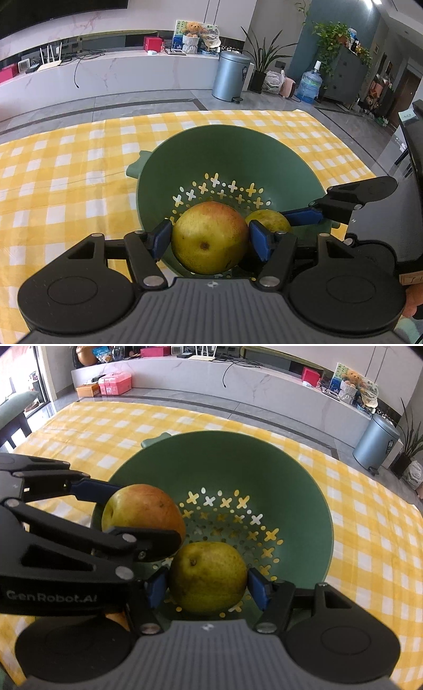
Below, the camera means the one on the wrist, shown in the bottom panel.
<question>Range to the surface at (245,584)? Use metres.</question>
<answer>Approximately 0.132 metres</answer>
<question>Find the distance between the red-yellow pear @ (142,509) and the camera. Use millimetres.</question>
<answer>Approximately 123 millimetres</answer>
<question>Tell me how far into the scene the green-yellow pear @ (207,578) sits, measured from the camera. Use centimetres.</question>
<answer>Approximately 11.9 centimetres</answer>
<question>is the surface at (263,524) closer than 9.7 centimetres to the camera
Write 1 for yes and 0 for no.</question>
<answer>0</answer>
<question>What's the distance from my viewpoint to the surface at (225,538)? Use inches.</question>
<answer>Approximately 8.8 inches</answer>
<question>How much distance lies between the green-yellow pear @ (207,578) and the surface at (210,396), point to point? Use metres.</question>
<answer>Approximately 1.617 metres</answer>
